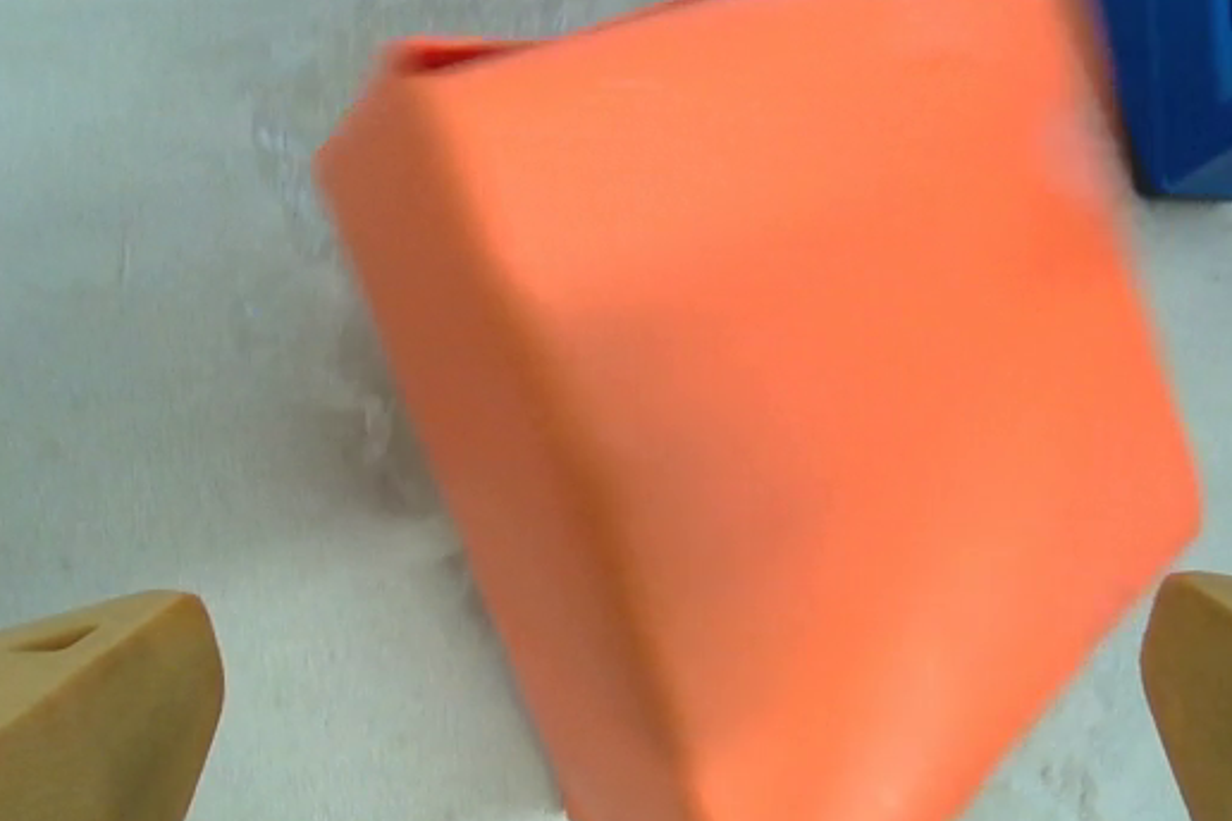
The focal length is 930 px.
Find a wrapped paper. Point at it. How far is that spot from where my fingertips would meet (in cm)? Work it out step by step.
Where the fingertips would meet: at (671, 622), depth ≈ 9.4 cm
Wrapped paper: at (770, 385), depth ≈ 14.8 cm
Ahead = object depth - fingertip depth = 14.8 - 9.4 = 5.4 cm
Right of the fingertips ≈ 1.6 cm
Down from the fingertips ≈ -1.8 cm
Total distance = √(ahead² + right² + down²) = √(5.4² + 1.6² + (-1.8)²) = 5.9 cm
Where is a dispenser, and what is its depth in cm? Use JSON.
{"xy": [1194, 3], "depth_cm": 35.7}
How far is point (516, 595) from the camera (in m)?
0.171
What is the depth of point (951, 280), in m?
0.173
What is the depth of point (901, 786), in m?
0.156
